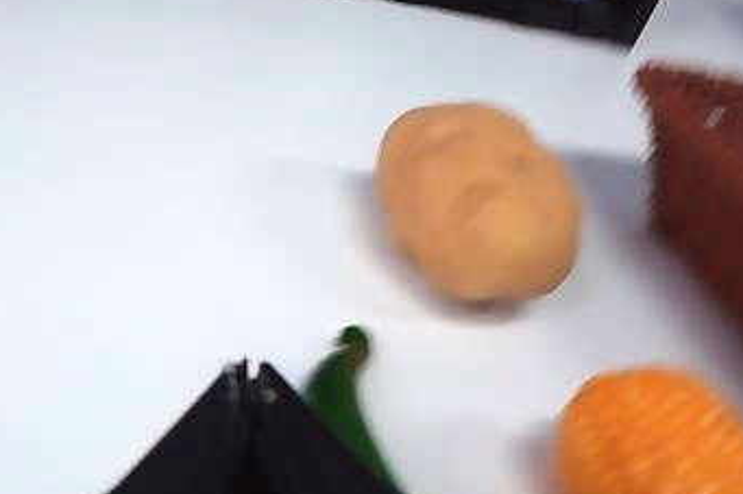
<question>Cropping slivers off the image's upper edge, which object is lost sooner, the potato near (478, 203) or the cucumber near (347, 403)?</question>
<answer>the potato</answer>
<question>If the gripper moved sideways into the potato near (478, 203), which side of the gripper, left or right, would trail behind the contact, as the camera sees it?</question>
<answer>left</answer>
